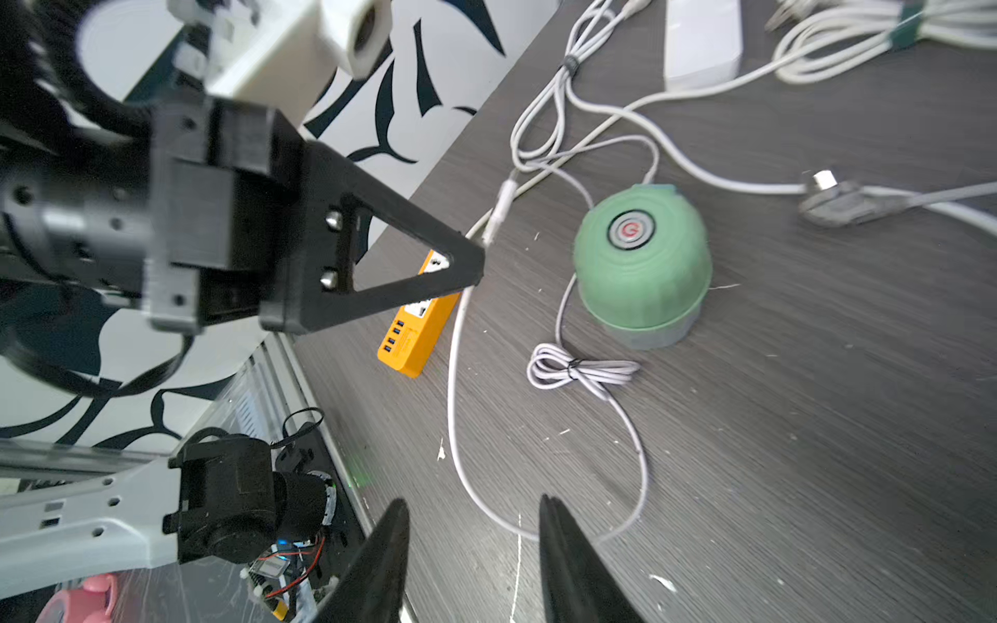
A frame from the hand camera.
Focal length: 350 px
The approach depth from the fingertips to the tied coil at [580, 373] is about 182 millimeters.
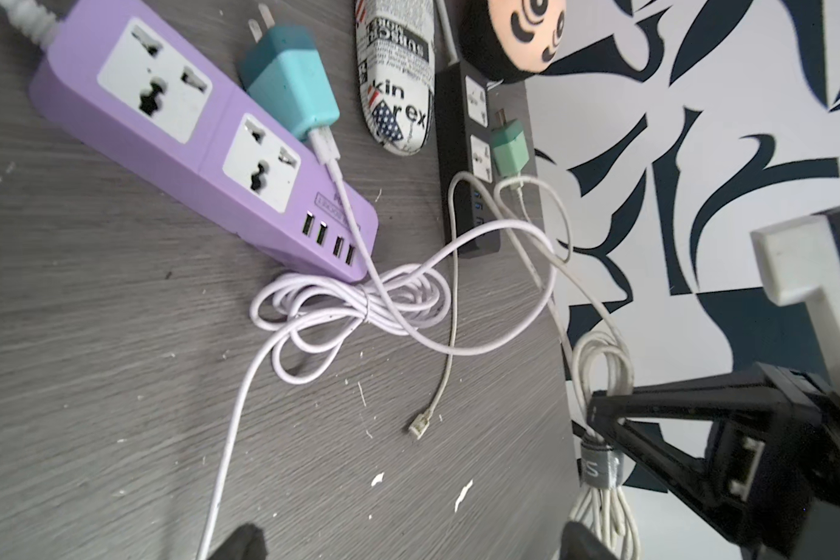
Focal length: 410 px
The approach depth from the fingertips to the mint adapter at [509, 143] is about 391 millimeters.
